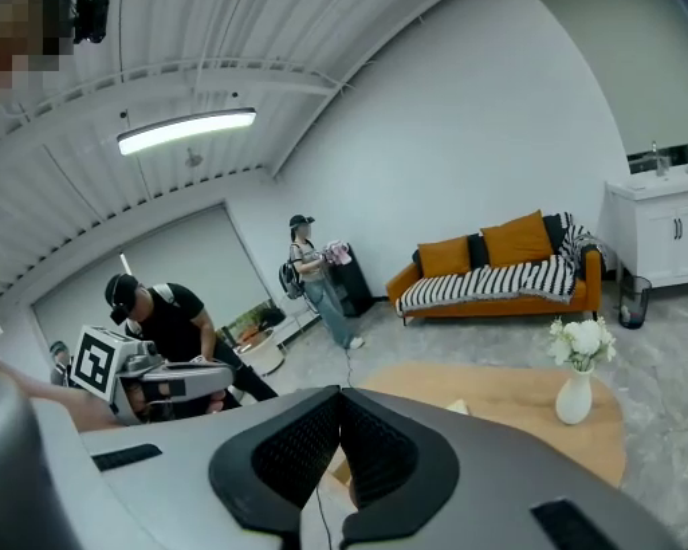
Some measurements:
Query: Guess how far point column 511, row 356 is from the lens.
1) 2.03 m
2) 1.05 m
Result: 2
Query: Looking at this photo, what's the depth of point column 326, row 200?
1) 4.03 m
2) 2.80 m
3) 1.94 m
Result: 2
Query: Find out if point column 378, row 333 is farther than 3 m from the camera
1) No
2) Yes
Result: 1
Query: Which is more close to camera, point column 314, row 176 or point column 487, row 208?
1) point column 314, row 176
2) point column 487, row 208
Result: 2
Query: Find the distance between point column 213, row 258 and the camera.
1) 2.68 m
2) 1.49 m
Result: 1
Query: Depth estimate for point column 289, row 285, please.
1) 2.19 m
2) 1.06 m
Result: 1
